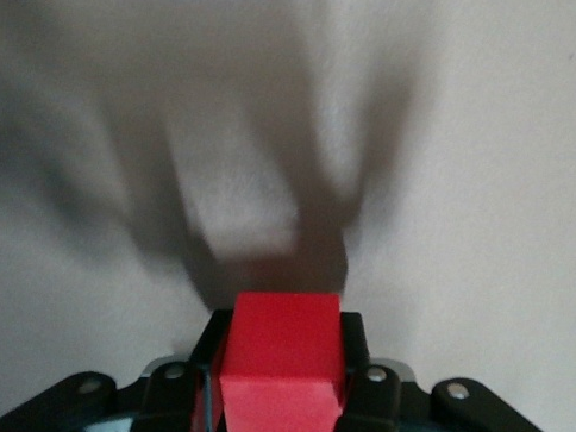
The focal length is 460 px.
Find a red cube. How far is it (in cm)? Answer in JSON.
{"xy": [282, 381], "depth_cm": 12.7}
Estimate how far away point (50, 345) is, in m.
0.166
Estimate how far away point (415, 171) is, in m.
0.142
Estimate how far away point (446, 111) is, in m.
0.132
